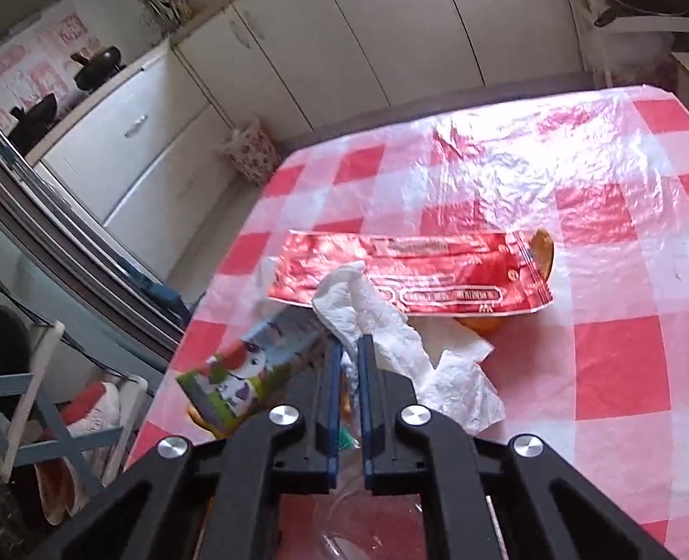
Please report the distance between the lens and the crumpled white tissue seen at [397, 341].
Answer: 14.2 cm
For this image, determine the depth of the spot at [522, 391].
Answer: 16.4 cm
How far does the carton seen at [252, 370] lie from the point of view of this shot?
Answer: 17.0 cm
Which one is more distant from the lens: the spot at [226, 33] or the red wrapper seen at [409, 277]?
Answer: The spot at [226, 33]
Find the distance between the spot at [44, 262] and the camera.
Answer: 43.2 cm
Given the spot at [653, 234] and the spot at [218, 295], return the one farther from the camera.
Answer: The spot at [218, 295]
